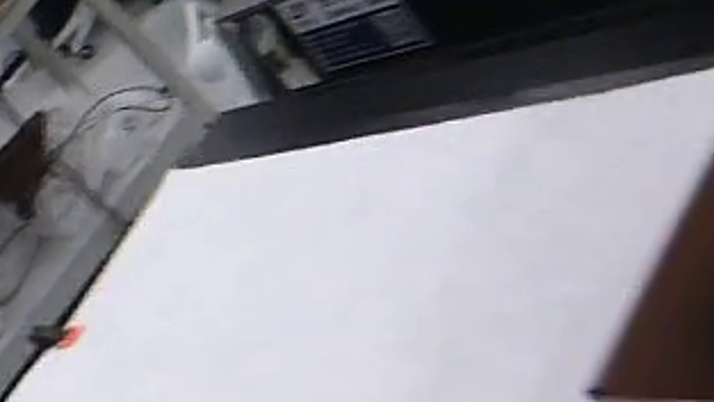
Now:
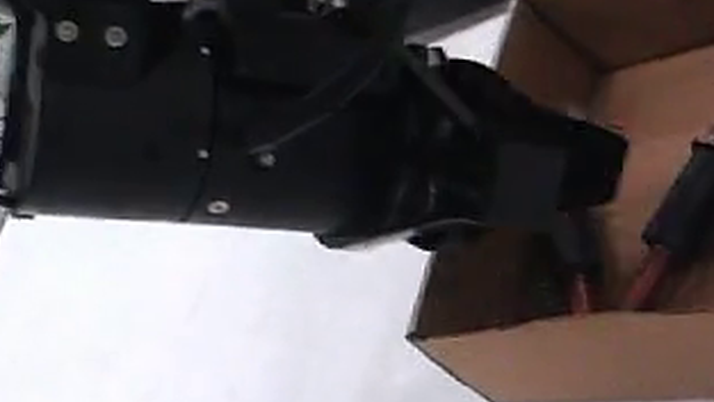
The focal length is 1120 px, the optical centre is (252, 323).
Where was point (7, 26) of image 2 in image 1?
moved
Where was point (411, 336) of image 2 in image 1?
[590, 392]
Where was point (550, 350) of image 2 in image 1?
out of view
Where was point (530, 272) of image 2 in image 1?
out of view
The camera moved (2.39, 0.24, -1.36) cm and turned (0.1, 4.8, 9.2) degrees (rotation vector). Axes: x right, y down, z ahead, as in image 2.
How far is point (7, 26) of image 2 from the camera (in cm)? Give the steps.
Match in image 1: it moved, so can't triangulate
Depth: about 27.4 cm
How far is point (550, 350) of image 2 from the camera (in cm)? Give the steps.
Match in image 1: out of view, so can't triangulate
Depth: about 35.5 cm
